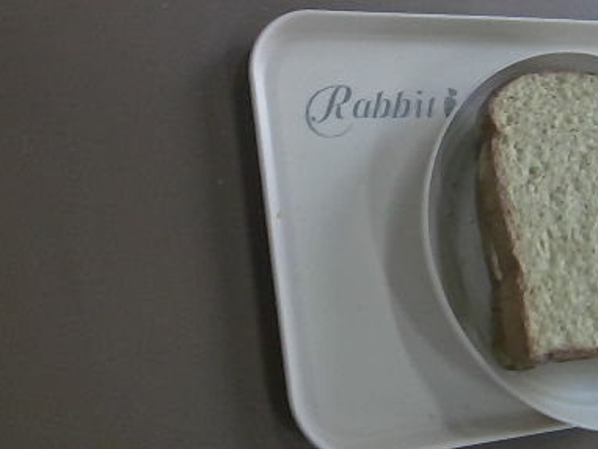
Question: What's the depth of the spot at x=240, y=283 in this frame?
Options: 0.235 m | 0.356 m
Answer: 0.356 m

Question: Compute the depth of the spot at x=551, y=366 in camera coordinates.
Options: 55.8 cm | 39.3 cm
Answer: 39.3 cm

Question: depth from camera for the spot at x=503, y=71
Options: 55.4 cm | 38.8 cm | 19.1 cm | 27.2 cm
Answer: 38.8 cm

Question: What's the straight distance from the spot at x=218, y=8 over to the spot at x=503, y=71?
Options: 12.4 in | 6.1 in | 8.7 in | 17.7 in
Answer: 6.1 in

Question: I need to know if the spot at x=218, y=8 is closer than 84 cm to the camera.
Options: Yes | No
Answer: Yes

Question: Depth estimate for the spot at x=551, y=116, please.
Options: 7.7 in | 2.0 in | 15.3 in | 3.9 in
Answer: 15.3 in

